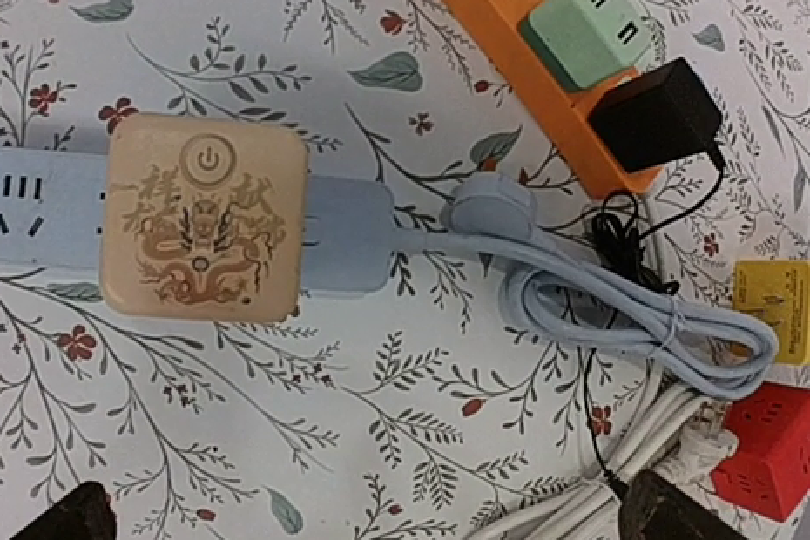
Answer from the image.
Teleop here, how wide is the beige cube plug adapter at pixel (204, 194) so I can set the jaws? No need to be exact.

5cm.

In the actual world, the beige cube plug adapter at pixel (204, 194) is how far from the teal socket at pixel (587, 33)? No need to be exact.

16cm.

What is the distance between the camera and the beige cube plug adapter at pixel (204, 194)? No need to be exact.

16cm.

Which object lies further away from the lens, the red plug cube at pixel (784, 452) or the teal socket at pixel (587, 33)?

The red plug cube.

